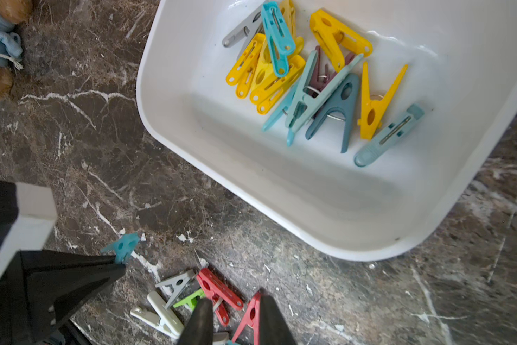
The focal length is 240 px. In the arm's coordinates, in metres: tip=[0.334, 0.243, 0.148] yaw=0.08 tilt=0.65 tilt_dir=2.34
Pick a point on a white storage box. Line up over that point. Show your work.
White storage box: at (457, 22)
Where the gripper would land: (301, 237)
Offset right in the image ≈ 0.098 m
Offset up in the image ≈ 0.138 m
Image right, in the arm's axes = (cos(yaw), sin(yaw)) = (cos(0.08), sin(0.08)) = (0.997, 0.080)
Image up, in the arm's axes = (-sin(yaw), cos(yaw)) = (-0.080, 0.997)
Move = offset right · image right + offset up · image up = 0.098 · (0.997, 0.080) + 0.138 · (-0.080, 0.997) = (0.087, 0.145) m
Goal = tip + move = (0.334, 0.243) + (0.087, 0.145) = (0.421, 0.388) m
Length of the move = √(0.087² + 0.145²) = 0.169 m
Already lined up (within 0.02 m)? 0.169 ≥ 0.02, so no
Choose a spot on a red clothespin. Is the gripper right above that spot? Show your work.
Red clothespin: at (216, 290)
Where the gripper would land: (301, 237)
Offset right in the image ≈ -0.085 m
Offset up in the image ≈ -0.056 m
Image right, in the arm's axes = (cos(yaw), sin(yaw)) = (cos(0.08), sin(0.08)) = (0.997, 0.080)
Image up, in the arm's axes = (-sin(yaw), cos(yaw)) = (-0.080, 0.997)
Move = offset right · image right + offset up · image up = -0.085 · (0.997, 0.080) + (-0.056) · (-0.080, 0.997) = (-0.080, -0.063) m
Goal = tip + move = (0.334, 0.243) + (-0.080, -0.063) = (0.254, 0.180) m
Length of the move = √((-0.080)² + (-0.063)²) = 0.102 m
Lined up (within 0.02 m)? 0.102 ≥ 0.02, so no
